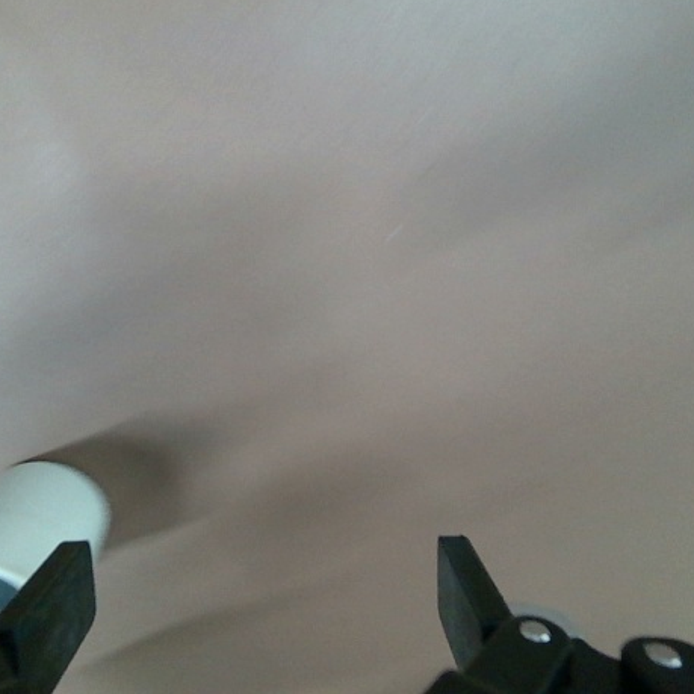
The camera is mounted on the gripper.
Prompt: Along the approach direction, how far is the white cup near 2,551 past the fingertips, in millimeters? Tell me briefly.
Response: Still 125 millimeters.

Prompt: Checking alignment with the white cup near 2,551: does the arm go left or right? Tell me briefly.
Response: Left for the white cup near 2,551.

Prompt: What up/down adjustment of the end effector, in its own frame, centers it on the white cup near 2,551, in millimeters? Tell me briefly.
Response: About 65 millimeters down.

